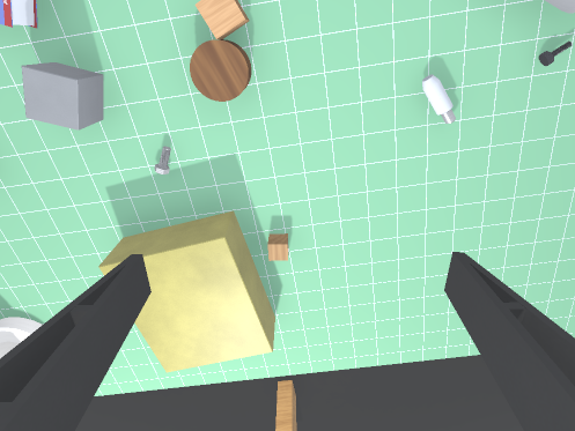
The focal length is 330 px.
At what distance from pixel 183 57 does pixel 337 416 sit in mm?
1999

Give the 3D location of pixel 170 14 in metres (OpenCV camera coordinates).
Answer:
(-0.098, -0.170, 0.276)

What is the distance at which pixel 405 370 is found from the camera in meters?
1.663

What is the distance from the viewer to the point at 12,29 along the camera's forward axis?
0.284m

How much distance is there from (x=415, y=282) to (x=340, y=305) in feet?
0.316

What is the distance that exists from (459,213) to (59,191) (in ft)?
1.403

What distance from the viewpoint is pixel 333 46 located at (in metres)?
0.285

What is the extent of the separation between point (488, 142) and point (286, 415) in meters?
1.576

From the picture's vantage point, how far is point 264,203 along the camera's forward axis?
360 mm

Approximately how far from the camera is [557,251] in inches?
15.08

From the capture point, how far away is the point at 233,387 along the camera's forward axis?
1738 mm

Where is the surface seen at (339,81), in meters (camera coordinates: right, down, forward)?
(0.048, -0.123, 0.298)

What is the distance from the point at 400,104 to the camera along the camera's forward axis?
12.09 inches

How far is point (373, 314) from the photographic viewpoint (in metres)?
0.434
